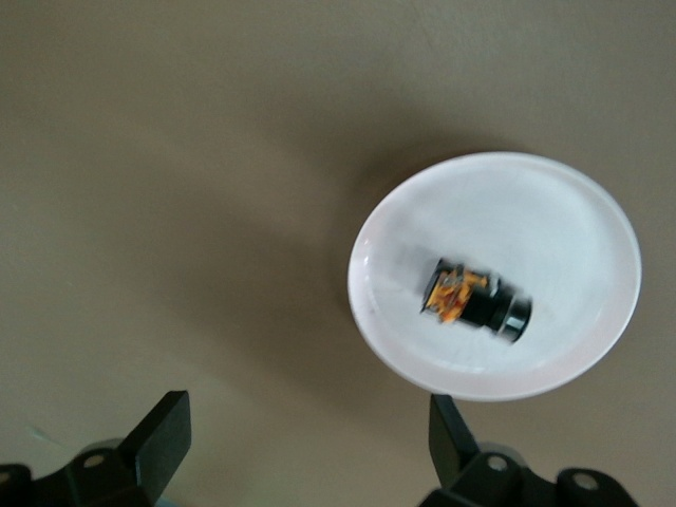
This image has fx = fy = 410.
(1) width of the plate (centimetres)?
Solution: 18.4cm
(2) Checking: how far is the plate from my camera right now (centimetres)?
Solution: 26.3cm
